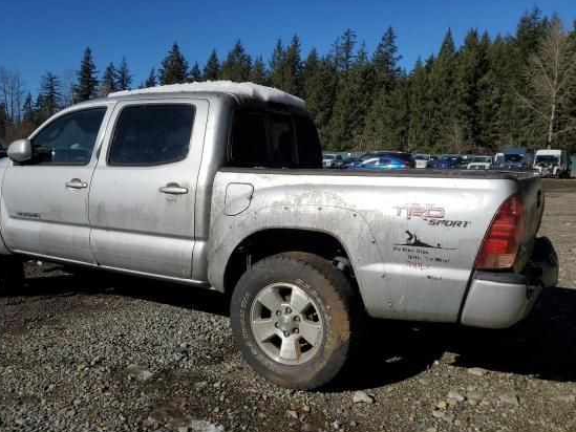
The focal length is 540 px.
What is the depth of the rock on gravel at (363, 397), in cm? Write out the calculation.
Endpoints: (352, 397), (374, 399)
Physical span ≈ 14.0 cm
Span in pixels = √((374 - 352)² + (399 - 397)²) = 22 px
Depth = focal length · physical span / span in pixels = 540 · 14.0 / 22 = 343.6 cm
